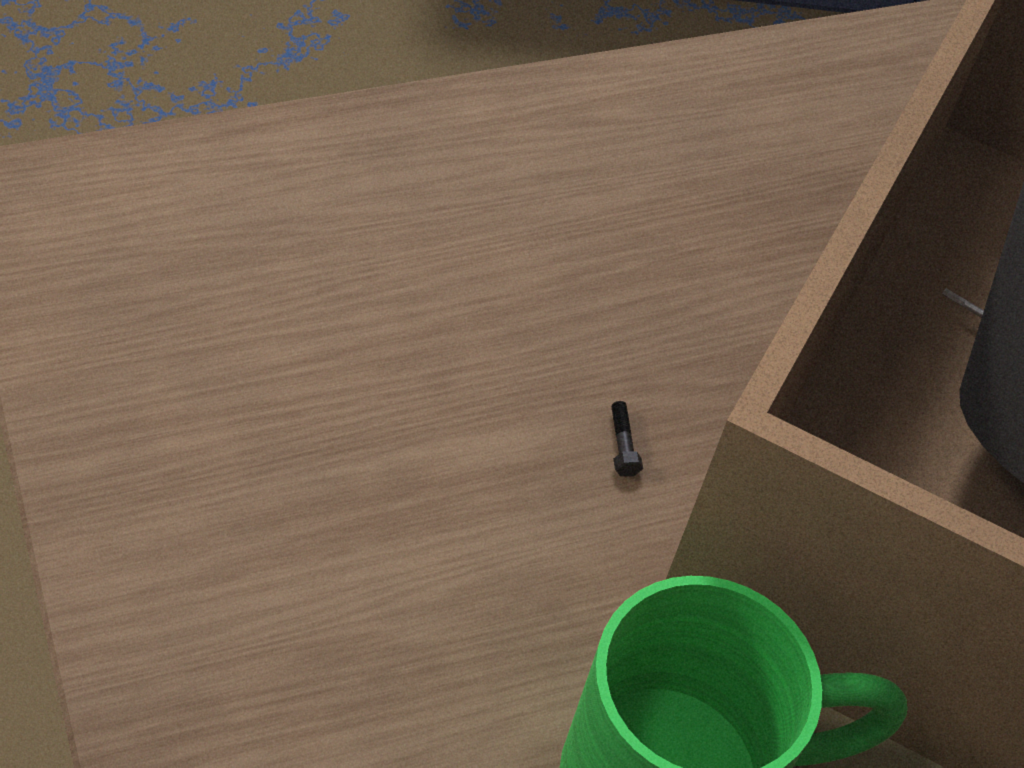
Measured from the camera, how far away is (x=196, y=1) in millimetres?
2051

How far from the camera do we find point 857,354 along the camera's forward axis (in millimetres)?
677

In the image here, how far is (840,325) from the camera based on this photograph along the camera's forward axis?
68.5 centimetres

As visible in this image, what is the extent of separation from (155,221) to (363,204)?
84mm

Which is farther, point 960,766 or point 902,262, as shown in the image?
point 902,262

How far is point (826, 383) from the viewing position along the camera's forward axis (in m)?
0.666

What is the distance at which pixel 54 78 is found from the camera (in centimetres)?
194.9

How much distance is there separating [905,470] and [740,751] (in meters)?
0.139

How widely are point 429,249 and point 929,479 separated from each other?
215mm

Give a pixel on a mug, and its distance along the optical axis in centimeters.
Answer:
[717, 687], 56.6 centimeters

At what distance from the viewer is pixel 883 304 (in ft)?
2.276

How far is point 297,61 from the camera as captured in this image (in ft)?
6.600

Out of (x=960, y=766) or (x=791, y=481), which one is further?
(x=960, y=766)

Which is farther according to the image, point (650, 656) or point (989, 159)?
point (989, 159)

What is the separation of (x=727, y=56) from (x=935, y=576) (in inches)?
13.35

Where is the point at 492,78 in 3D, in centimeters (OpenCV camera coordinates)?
(-0.9, -13.4, 74.9)

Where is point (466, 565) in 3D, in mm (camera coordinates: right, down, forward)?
(-16, 64, 603)

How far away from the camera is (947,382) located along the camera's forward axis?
0.674 m
